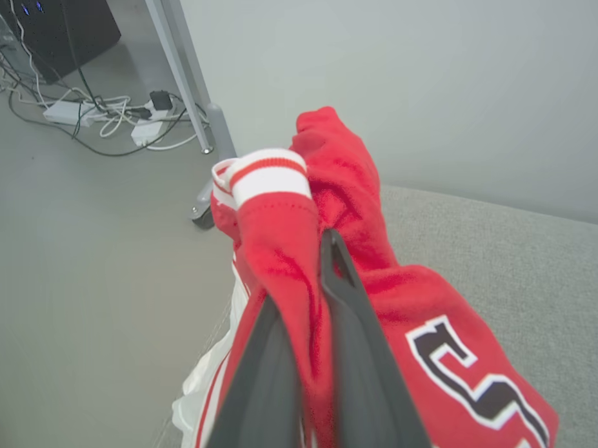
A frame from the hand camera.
Query: Depth reading at the spot at (x=137, y=96)?
Result: 131.2 centimeters
Query: closer to camera: the spot at (x=555, y=35) or the spot at (x=106, y=193)?
Result: The spot at (x=555, y=35)
Query: From where the camera sits, does the spot at (x=542, y=120) lie nearer than the spot at (x=113, y=376)? Return a boolean.
Result: True
